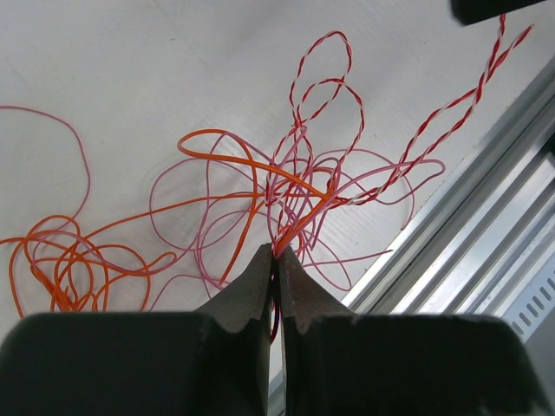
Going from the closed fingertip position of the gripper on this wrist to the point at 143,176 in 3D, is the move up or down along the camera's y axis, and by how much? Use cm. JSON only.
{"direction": "up", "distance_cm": 4.5}

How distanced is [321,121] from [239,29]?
8.8 cm

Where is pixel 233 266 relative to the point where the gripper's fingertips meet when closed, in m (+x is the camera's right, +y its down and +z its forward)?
(-0.024, 0.021, 0.108)

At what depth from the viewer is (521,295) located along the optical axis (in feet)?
0.998

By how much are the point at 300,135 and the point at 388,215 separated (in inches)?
3.87

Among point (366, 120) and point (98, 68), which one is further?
point (366, 120)

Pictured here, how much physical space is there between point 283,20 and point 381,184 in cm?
14.5

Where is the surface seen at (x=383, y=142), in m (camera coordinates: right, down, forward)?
(0.093, -0.059, 0.268)

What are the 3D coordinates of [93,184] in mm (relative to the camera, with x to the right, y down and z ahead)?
(-120, -22, 235)

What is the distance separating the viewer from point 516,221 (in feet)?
0.974

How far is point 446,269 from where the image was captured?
0.949 ft

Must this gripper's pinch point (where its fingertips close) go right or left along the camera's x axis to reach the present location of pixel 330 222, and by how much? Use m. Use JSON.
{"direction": "right", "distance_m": 0.051}

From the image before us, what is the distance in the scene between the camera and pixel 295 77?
0.824 feet

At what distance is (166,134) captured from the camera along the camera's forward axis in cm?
24.0

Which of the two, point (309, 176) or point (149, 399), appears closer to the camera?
point (149, 399)

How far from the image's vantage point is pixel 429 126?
0.899ft

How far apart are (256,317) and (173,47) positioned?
0.223 m

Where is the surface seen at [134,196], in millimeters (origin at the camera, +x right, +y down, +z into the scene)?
(-94, -14, 241)

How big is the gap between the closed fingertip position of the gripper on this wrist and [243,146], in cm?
12.2

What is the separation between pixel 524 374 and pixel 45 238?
0.269m

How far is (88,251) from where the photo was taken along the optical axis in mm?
239

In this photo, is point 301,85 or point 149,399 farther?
point 301,85

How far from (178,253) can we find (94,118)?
109 mm

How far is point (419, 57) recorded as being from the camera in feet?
0.874

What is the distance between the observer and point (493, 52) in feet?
0.911
